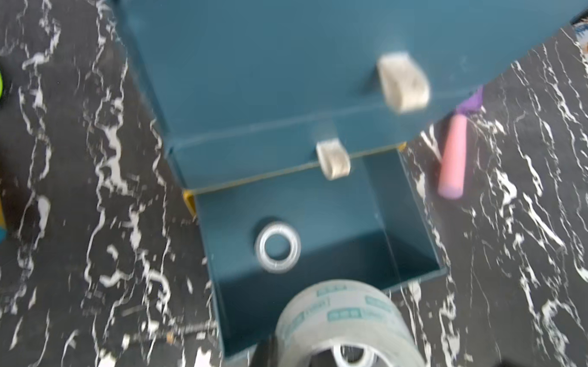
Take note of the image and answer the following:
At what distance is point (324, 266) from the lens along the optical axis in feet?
0.896

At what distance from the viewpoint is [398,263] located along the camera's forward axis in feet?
0.939

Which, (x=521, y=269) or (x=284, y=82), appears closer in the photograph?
(x=284, y=82)

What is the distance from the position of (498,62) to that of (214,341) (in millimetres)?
266

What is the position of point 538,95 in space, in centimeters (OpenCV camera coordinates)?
(36.0, -12.1, 42.6)

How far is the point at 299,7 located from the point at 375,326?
84 millimetres

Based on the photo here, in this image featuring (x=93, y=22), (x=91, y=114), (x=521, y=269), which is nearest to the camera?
(x=91, y=114)

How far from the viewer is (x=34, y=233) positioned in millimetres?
232

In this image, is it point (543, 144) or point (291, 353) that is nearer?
point (291, 353)

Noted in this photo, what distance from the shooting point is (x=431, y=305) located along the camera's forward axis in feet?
0.953

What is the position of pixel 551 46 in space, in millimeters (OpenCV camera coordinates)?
(417, -207, 469)

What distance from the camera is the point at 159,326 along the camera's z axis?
0.762 feet

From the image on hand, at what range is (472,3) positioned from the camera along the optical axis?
0.101 m

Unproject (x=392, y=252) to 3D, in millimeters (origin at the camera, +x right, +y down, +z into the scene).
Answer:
(100, 67, 292)

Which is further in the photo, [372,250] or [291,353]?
[372,250]

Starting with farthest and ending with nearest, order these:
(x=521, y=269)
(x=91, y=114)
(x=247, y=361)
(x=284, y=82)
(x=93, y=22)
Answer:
(x=521, y=269) > (x=93, y=22) > (x=91, y=114) > (x=247, y=361) > (x=284, y=82)

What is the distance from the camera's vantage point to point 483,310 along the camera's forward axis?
303 mm

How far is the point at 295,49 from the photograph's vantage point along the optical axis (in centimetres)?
9.4

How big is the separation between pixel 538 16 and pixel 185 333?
287mm

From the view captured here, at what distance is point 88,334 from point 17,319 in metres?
0.050

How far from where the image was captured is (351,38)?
9.8cm

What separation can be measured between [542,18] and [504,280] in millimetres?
289

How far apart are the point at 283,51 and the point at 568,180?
0.480 metres
